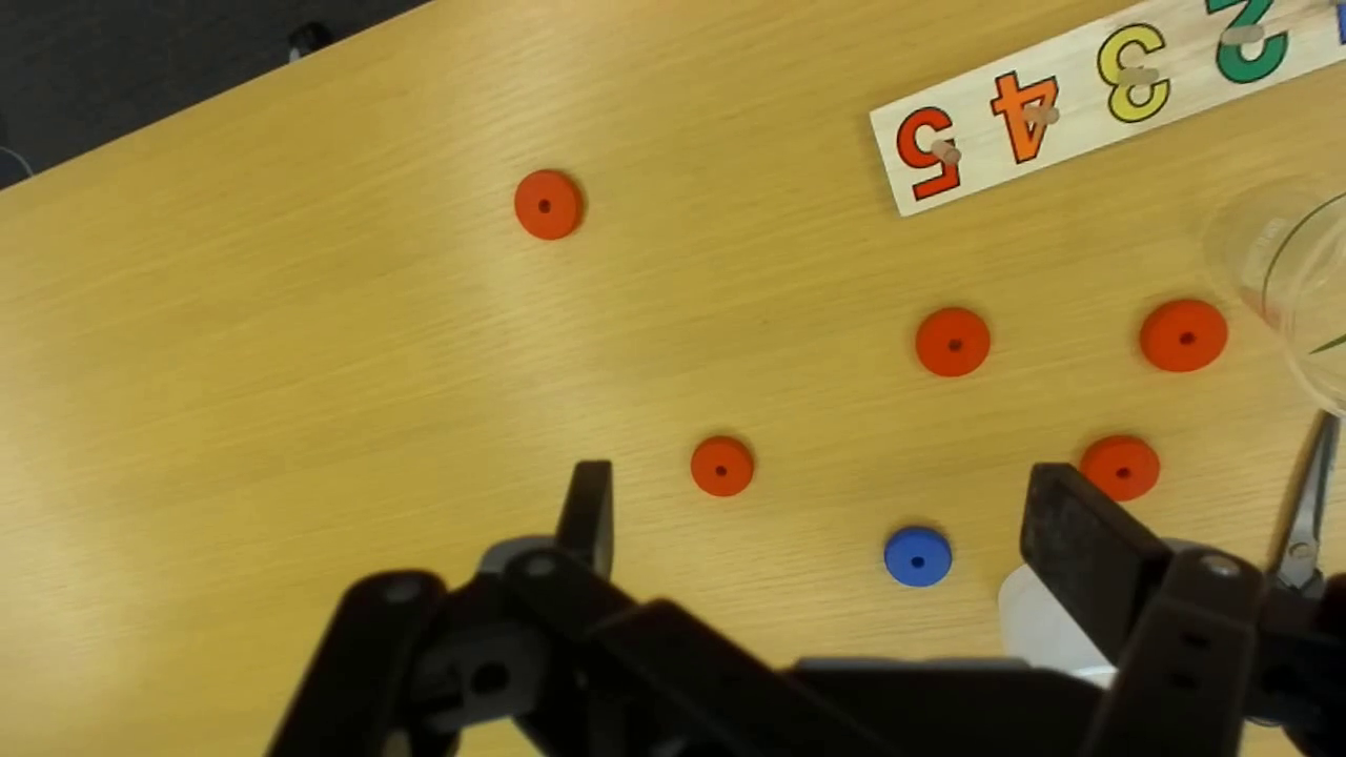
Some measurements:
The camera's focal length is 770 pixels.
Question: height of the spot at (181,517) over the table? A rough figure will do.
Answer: 0 centimeters.

